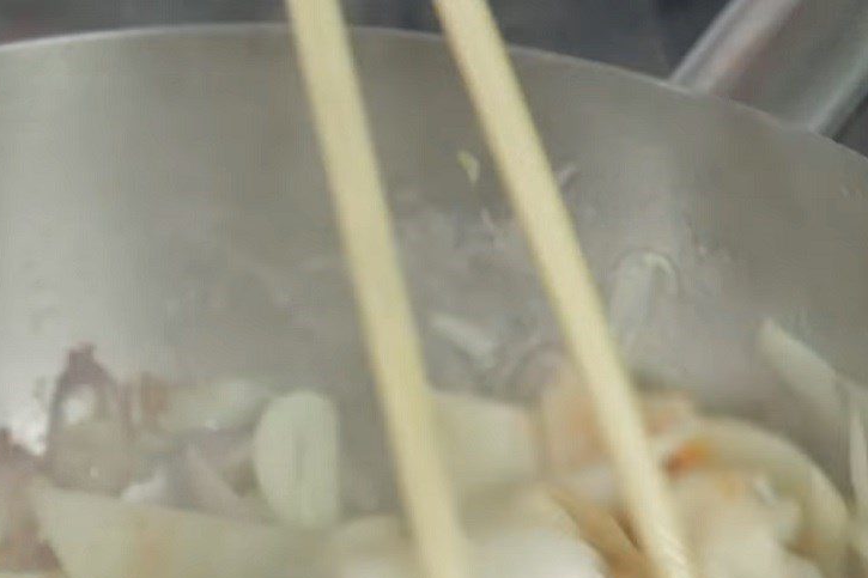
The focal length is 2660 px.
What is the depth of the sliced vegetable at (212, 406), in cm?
60.9
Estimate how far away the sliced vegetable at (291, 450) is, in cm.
58.9
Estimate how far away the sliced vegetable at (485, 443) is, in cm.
56.7
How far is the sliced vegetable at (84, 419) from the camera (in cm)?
60.2
